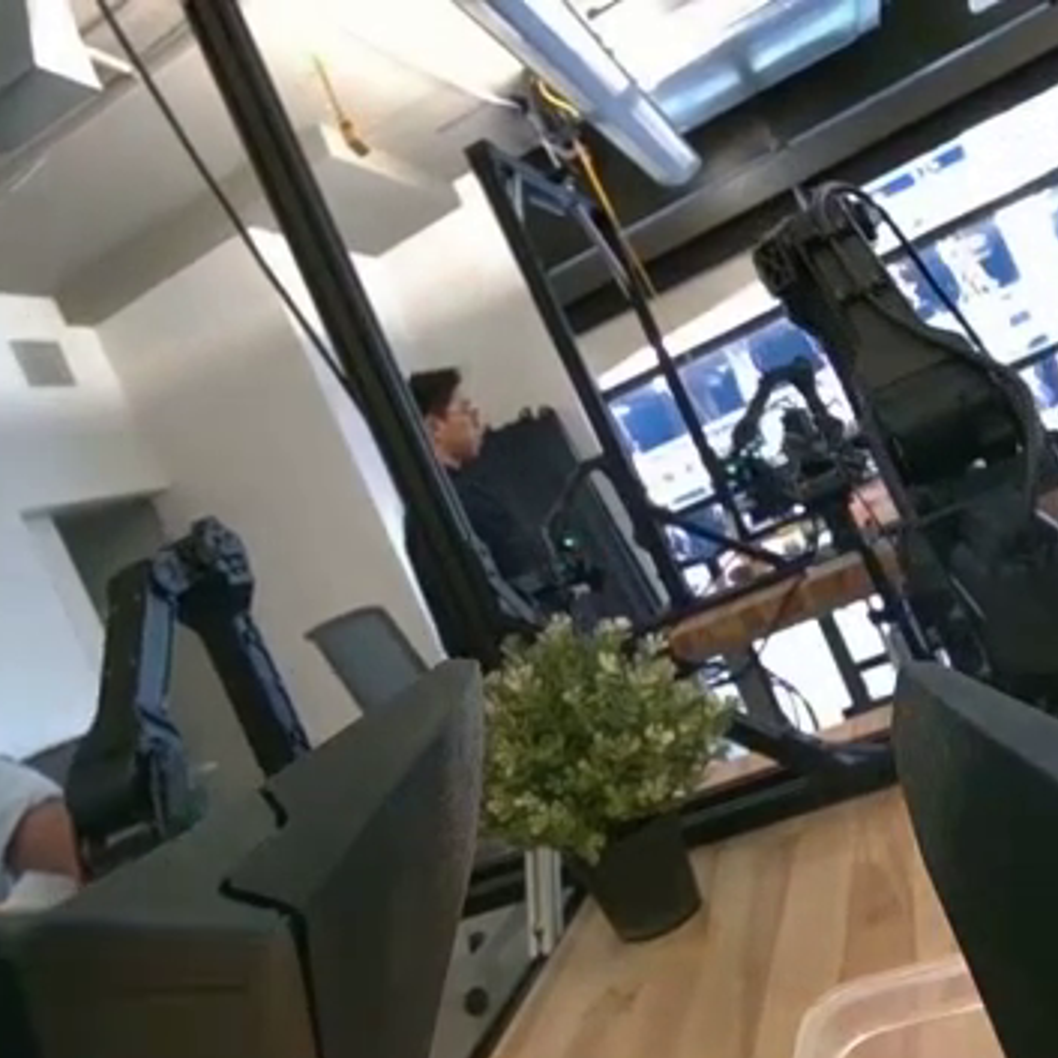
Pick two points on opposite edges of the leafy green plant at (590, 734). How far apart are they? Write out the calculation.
Actual size ≈ 14.8 cm
Edges: (534, 847), (636, 643)
Apparent size = √((636 − 534)² + (847 − 643)²) = 228 px
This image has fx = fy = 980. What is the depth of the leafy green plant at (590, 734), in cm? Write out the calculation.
Depth = focal length × actual size ÷ apparent size = 980 × 14.8 ÷ 228 = 63.6 cm
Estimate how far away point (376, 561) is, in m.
3.95
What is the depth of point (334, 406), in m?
3.99
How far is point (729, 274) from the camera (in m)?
4.40
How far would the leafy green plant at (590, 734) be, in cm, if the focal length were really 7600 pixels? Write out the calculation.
Depth = focal length × actual size ÷ apparent size = 7600 × 14.8 ÷ 228 = 493.3 cm
